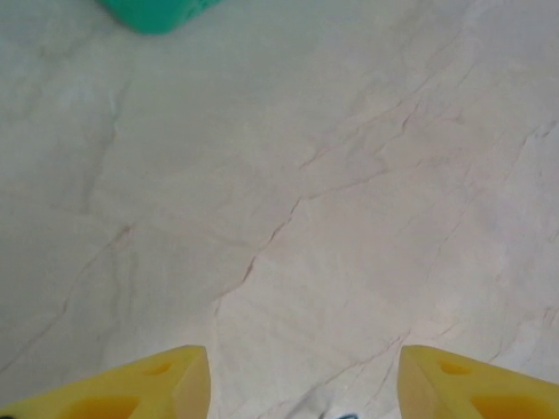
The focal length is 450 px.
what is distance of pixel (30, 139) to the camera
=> The camera is 17.9 cm from pixel (30, 139).
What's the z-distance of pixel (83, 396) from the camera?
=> Its depth is about 7.2 cm.
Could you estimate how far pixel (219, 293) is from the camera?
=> Close to 19.0 cm.
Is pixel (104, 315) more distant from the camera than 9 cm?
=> yes
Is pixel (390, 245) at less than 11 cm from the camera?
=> no
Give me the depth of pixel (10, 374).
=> Estimated at 15.3 cm.
